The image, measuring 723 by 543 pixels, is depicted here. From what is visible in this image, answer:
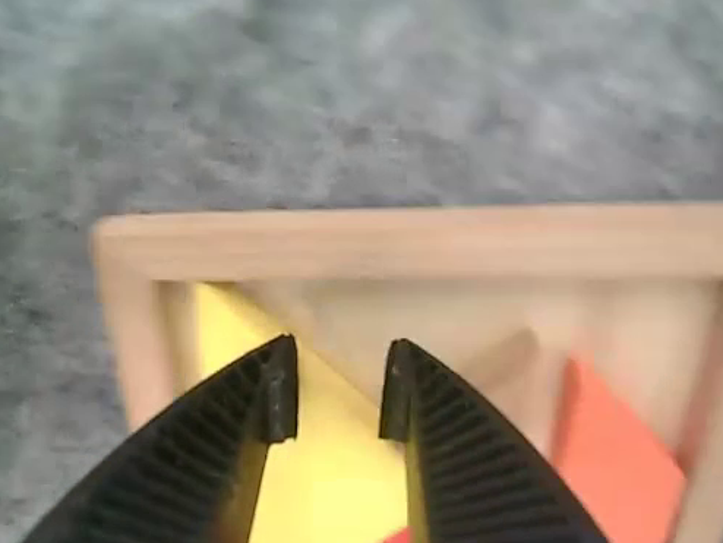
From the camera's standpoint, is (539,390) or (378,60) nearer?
(378,60)

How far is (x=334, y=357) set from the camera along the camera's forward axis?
13.4cm

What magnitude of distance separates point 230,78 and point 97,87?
0.86 inches

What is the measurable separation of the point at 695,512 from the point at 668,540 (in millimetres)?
11

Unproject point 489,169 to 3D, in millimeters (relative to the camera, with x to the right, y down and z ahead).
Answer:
(22, -18, 113)

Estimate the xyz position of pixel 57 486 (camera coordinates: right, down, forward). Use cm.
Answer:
(-6.9, 4.9, 15.0)

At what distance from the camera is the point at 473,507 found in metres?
0.08

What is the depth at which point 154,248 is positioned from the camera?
0.12 m

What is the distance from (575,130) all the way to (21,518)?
0.15 metres

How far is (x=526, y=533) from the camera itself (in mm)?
79

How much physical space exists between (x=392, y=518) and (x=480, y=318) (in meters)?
0.05

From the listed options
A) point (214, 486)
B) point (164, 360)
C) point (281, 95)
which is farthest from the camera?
point (164, 360)

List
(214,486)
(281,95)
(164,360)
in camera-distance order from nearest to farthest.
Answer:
(214,486) < (281,95) < (164,360)

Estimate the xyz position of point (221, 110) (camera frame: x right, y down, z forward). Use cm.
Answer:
(-2.3, -2.7, 10.8)

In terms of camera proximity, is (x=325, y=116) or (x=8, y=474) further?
(x=8, y=474)

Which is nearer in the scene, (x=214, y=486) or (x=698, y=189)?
(x=214, y=486)

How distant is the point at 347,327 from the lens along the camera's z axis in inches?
5.13

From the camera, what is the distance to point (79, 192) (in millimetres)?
115

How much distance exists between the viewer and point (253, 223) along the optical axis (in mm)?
115

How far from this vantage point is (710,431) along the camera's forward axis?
5.25 inches

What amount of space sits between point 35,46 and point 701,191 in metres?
0.11

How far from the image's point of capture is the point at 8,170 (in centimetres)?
11.3
